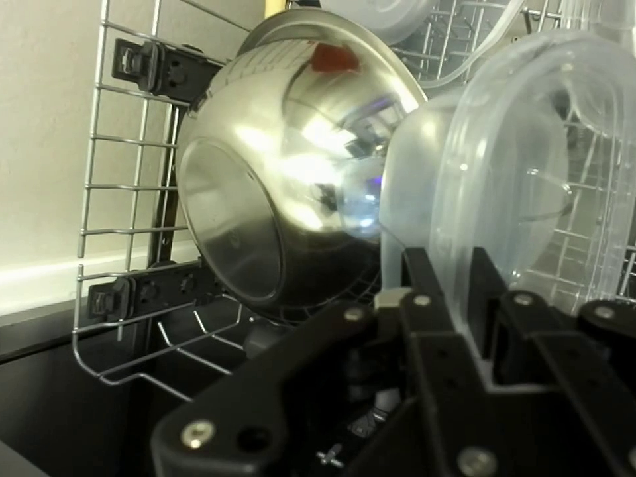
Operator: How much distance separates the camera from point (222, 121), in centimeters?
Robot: 34.0
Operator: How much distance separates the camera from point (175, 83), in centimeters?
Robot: 44.3
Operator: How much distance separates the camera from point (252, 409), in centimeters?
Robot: 9.1
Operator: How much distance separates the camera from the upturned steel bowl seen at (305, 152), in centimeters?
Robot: 32.2
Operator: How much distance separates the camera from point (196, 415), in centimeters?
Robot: 9.0
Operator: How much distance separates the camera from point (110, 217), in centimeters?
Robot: 53.0
